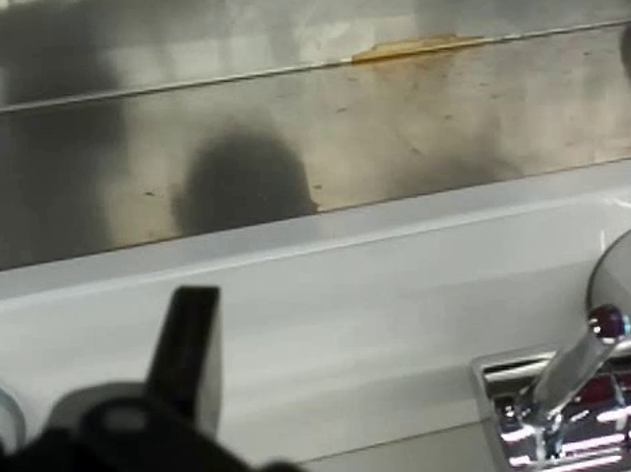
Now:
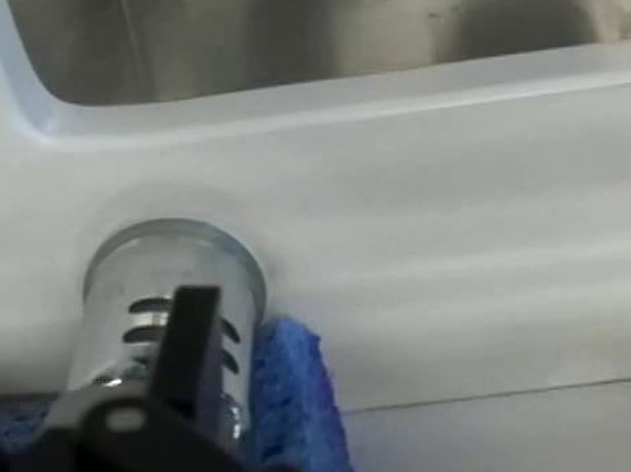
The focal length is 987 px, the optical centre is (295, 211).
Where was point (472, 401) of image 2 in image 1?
out of view
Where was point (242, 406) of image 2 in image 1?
out of view
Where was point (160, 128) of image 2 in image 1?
out of view
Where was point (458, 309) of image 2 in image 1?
hidden
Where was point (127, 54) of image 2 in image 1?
out of view
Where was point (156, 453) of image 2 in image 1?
on the gripper
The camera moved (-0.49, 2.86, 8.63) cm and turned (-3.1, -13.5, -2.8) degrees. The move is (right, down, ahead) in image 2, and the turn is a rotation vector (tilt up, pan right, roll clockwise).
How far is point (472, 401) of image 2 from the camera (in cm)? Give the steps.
Match in image 1: out of view, so can't triangulate
Depth: about 27.2 cm
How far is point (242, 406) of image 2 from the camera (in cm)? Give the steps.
Match in image 1: out of view, so can't triangulate
Depth: about 20.1 cm
